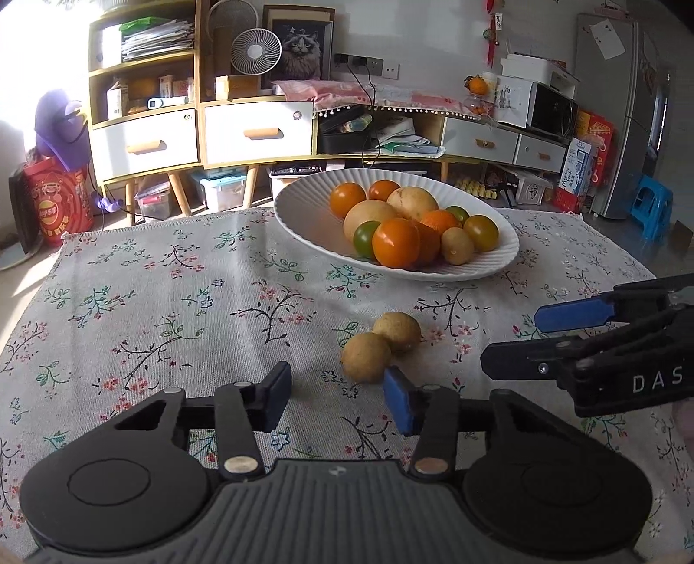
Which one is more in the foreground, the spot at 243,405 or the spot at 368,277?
The spot at 243,405

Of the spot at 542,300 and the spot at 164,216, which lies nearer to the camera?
The spot at 542,300

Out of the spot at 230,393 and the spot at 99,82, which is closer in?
The spot at 230,393

